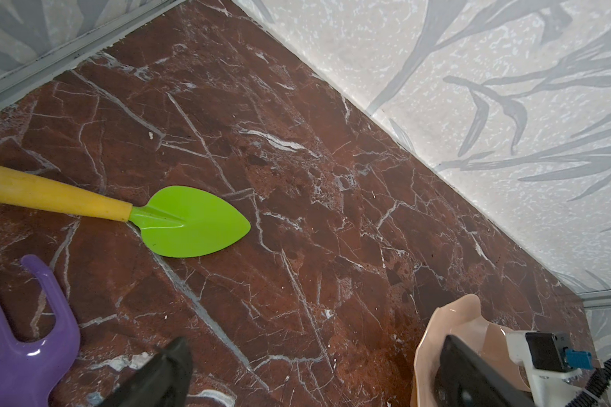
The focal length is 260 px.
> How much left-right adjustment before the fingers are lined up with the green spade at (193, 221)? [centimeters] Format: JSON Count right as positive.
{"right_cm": -12.5}
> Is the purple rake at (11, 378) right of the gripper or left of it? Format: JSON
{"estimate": "left"}
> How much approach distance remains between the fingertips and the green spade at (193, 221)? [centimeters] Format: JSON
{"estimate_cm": 17.7}
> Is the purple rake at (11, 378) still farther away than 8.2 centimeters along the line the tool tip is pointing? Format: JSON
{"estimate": false}
